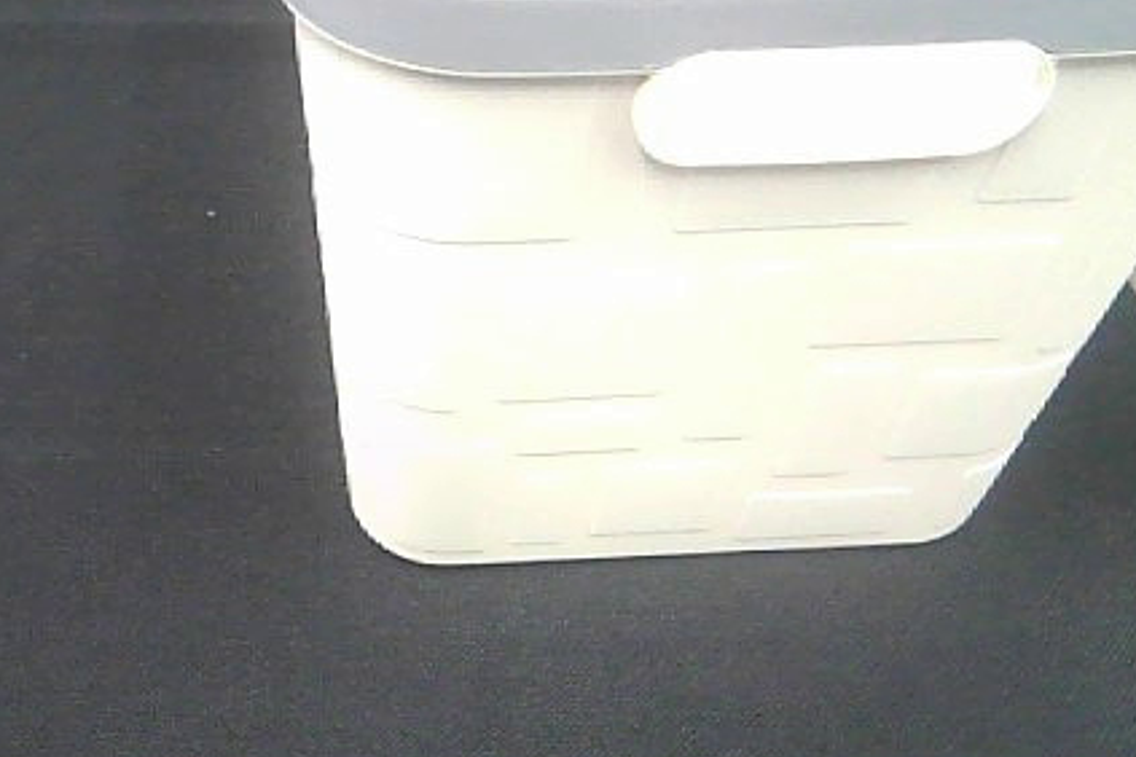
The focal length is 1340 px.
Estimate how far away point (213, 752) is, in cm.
40.4
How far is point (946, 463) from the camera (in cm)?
41.5
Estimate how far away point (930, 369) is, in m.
0.378
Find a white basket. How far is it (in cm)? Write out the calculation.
Pixel: (699, 328)
Edge pixels: (323, 271), (1129, 271)
Size in the image = 1129 - 323 = 806 px
Physical size: about 20.9 cm
Distance = focal length * physical size / size in the image = 1340 * 20.9 / 806 = 34.7 cm
